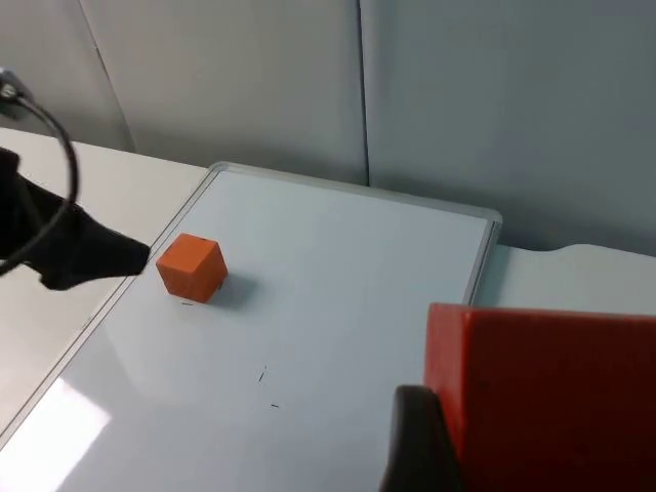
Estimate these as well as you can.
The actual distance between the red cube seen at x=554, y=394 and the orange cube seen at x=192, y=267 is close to 59 centimeters.
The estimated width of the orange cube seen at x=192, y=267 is 7 centimeters.
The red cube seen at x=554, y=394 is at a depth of 10 centimeters.
